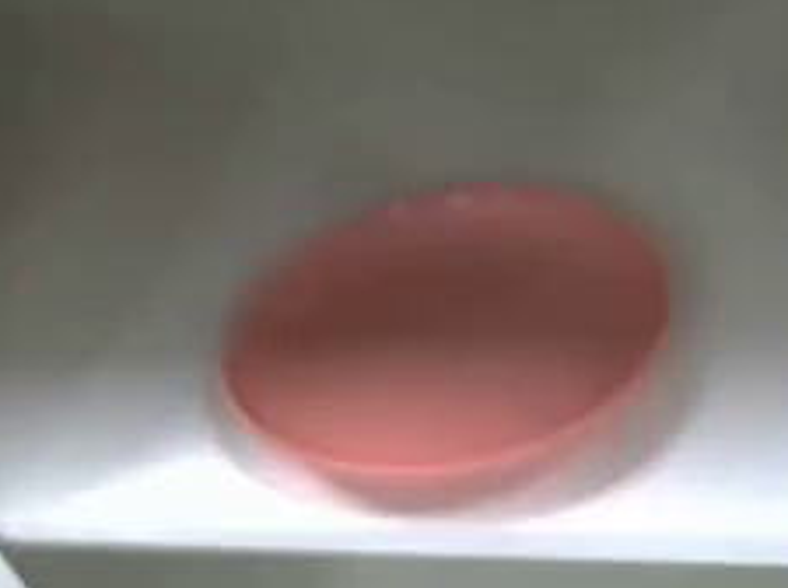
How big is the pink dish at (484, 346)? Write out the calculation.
True size ~ 17.2 cm
Endpoints: (222, 346), (667, 346)
Apparent size = 667 - 222 = 445 px
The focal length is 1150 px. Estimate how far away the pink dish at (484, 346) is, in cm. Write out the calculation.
Distance = focal length * true size / apparent size = 1150 * 17.2 / 445 = 44.4 cm
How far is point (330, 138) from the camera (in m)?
0.58
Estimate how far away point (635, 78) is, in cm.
55.2
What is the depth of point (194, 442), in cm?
45.3
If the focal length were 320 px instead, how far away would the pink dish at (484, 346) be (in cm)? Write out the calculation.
Distance = focal length * true size / apparent size = 320 * 17.2 / 445 = 12.4 cm
